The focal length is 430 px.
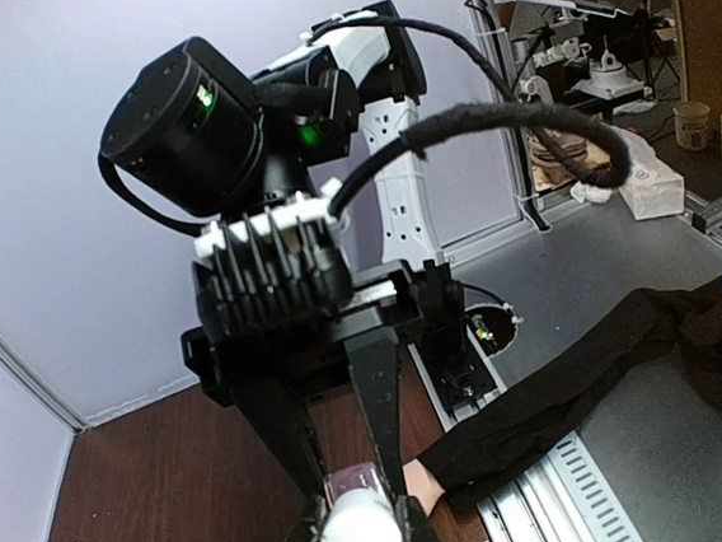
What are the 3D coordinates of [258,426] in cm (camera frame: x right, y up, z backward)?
(-3.9, -5.8, -15.1)

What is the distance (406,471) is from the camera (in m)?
0.404

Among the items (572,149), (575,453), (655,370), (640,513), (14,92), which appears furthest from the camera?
(572,149)

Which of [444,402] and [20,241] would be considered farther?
[20,241]

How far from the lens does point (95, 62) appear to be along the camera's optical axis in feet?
1.531

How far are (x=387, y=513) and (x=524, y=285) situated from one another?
576mm

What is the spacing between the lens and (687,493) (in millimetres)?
289

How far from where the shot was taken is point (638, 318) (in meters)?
0.402

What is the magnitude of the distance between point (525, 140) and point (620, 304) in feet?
1.063

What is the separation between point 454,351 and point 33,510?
0.787 metres

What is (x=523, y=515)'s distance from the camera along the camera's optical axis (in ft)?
1.151

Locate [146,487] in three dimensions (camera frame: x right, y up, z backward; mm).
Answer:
(-330, -329, -542)

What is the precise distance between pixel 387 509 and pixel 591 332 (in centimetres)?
45.6

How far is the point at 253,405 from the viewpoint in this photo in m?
0.152

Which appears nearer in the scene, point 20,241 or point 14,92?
point 14,92

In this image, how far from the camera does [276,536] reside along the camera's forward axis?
42.4cm

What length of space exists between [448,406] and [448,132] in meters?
0.445

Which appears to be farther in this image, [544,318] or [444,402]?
[544,318]

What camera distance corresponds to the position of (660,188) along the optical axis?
564mm

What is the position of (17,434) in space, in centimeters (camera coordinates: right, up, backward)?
(-65.8, -30.1, -59.2)

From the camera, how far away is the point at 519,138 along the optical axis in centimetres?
63.6

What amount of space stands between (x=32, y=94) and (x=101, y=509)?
0.649m

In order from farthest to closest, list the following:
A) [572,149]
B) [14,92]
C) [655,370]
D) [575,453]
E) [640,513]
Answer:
[572,149]
[14,92]
[655,370]
[575,453]
[640,513]
